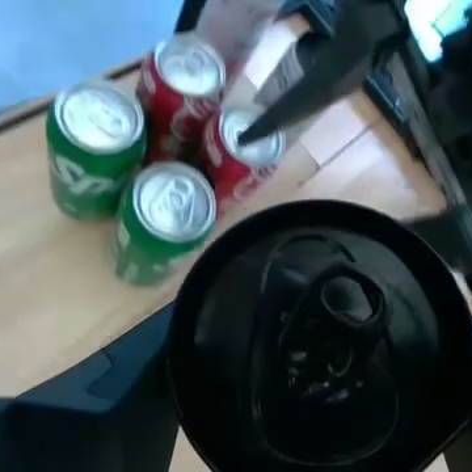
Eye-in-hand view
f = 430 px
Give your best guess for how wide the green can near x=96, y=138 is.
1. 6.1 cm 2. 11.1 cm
1
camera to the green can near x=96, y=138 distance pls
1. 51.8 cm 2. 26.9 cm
2
